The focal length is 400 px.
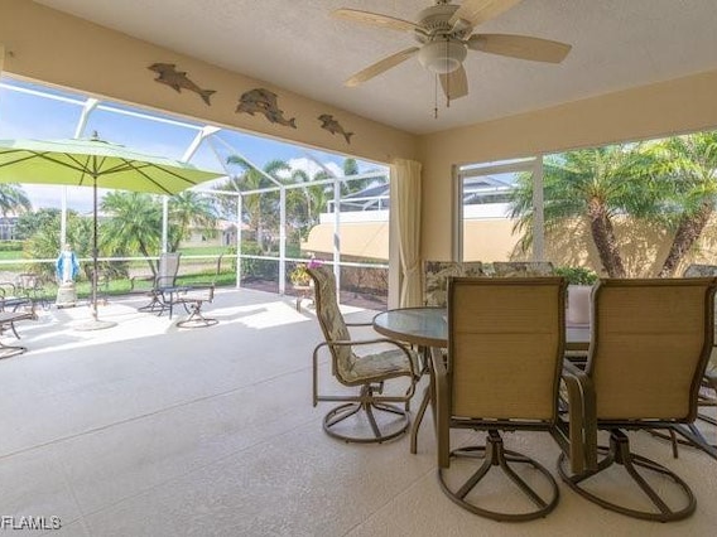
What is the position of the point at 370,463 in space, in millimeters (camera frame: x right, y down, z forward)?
(69, 1064, 2167)

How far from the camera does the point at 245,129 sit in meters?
3.52

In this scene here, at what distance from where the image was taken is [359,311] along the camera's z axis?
651 cm

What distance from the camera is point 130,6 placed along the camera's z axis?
2496mm

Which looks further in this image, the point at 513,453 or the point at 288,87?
the point at 288,87

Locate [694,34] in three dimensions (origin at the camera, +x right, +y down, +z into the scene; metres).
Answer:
(2.25, -1.56, 2.55)

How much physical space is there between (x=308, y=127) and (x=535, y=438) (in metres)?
3.32

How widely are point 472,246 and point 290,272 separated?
427 cm

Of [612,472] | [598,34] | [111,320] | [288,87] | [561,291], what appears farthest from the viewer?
[111,320]

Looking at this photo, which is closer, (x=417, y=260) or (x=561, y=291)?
(x=561, y=291)

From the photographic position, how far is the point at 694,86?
10.4 feet

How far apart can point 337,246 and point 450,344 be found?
563cm

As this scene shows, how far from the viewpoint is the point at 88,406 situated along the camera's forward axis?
2939 mm

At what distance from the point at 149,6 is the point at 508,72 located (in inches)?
103

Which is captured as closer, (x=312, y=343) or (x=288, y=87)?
(x=288, y=87)

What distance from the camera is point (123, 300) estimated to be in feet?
25.2

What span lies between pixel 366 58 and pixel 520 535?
3127mm

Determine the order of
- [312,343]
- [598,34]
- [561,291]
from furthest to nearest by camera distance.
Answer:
[312,343], [598,34], [561,291]

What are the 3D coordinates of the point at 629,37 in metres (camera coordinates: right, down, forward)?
(1.84, -1.57, 2.62)

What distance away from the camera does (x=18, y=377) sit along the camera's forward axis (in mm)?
3519

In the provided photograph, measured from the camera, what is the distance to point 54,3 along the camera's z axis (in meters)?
2.50

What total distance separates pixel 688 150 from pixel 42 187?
9397 mm

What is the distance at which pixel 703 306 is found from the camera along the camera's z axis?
5.12 ft
